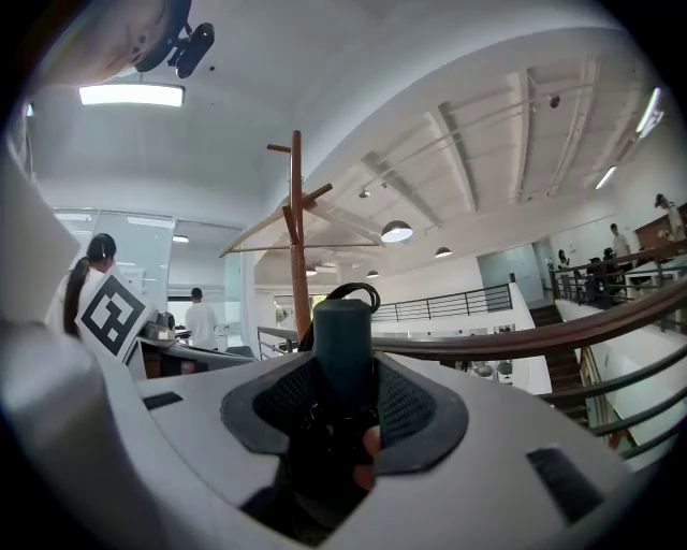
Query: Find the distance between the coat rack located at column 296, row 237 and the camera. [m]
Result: 0.35
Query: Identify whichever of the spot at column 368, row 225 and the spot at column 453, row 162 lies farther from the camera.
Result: spot at column 368, row 225
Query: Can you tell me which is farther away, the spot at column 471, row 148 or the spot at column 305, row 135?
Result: spot at column 471, row 148
